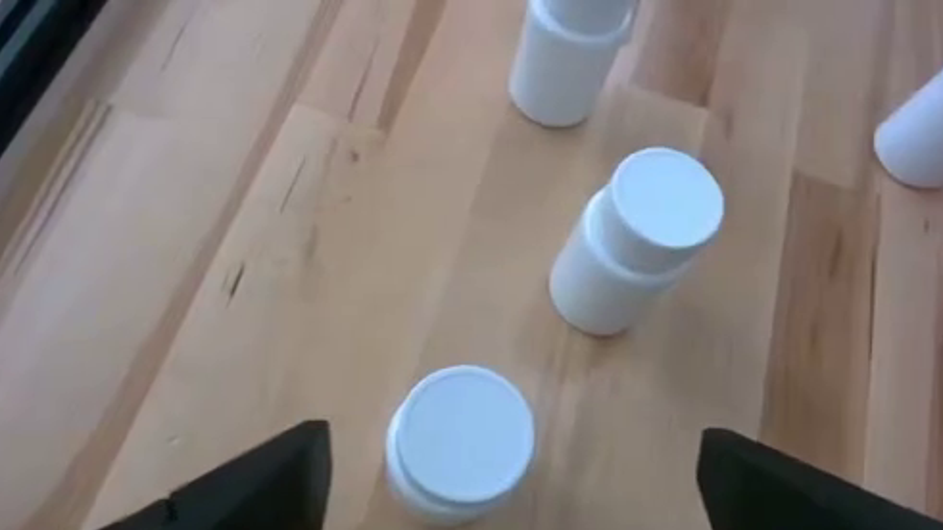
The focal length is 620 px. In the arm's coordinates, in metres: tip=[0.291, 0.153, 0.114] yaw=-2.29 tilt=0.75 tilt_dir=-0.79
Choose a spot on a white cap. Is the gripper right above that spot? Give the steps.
White cap: pixel (461, 434)
Where the gripper would land: (498, 504)
Offset right in the picture ≈ -0.010 m
Offset up in the picture ≈ 0.017 m
Picture right, in the arm's axes = (cos(yaw), sin(yaw)) = (cos(-2.29), sin(-2.29)) = (-0.659, -0.752)
Picture up, in the arm's axes = (-sin(yaw), cos(yaw)) = (0.752, -0.659)
Move = offset right × picture right + offset up × picture up = -0.010 × (-0.659, -0.752) + 0.017 × (0.752, -0.659) = (0.019, -0.004) m
Target = tip + move = (0.291, 0.153) + (0.019, -0.004) = (0.310, 0.149) m
Distance to move = √(0.019² + (-0.004)²) = 0.019 m
Lined up (within 0.02 m)? 0.019 < 0.02, so yes
